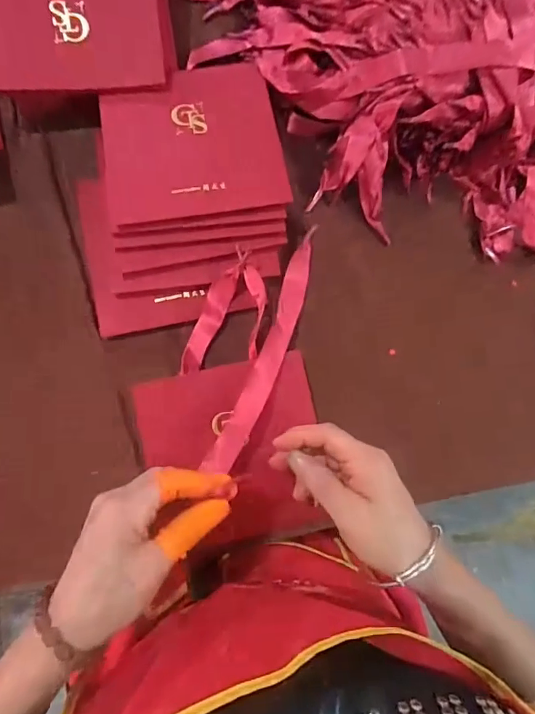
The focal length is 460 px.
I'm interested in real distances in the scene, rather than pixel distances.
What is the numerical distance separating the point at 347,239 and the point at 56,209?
0.25 metres

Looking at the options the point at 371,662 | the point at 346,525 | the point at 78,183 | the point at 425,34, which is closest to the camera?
the point at 371,662

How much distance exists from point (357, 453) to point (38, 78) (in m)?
0.38

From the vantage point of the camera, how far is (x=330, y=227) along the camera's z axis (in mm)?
401

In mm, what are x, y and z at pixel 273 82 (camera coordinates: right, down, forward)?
(5, -231, 386)

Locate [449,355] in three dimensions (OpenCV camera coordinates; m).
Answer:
(0.161, -0.001, 0.406)

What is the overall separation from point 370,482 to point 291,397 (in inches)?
4.13

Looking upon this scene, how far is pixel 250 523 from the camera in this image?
1.321ft

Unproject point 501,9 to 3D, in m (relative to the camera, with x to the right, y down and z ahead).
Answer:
(0.185, -0.275, 0.362)

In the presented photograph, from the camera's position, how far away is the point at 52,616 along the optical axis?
0.812ft

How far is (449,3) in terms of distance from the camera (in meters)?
0.35

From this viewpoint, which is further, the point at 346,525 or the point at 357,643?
the point at 346,525

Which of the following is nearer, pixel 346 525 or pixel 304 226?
pixel 346 525

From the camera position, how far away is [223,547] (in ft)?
1.31

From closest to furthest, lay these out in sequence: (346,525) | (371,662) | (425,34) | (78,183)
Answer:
(371,662) → (346,525) → (425,34) → (78,183)

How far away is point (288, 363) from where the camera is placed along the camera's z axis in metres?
0.37

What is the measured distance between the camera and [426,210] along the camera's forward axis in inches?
15.85

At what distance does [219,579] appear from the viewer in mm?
393

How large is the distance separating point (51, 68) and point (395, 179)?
0.30m

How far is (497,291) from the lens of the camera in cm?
40.6

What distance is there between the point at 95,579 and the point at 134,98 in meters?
0.35

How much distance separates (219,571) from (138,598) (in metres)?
0.16
